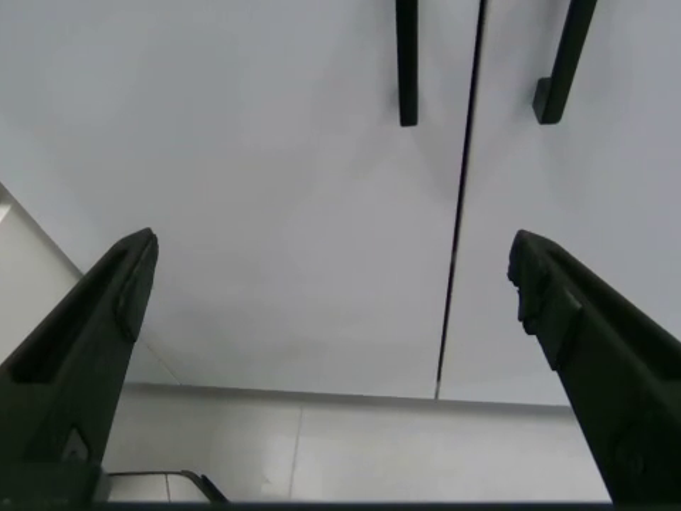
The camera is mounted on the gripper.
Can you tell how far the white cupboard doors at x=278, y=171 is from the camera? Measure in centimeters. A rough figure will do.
35 cm.

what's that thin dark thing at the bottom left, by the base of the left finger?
It looks like a thin black cable or cord, bent near its end.

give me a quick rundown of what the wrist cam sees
Two flat white door panels with black bar handles fill most of the view, split by a narrow dark gap. Dark gripper fingers reach in from the left and right, and a pale tiled floor shows along the bottom.

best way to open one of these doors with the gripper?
Close the fingers around the black bar handle and pull gently, letting the gripper follow the door's swing.

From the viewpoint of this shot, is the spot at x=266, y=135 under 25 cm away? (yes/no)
No.

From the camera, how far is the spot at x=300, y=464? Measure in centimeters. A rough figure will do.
71 cm.

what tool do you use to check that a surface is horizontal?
A spirit level

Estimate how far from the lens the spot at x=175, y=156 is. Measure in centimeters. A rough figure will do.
34 cm.

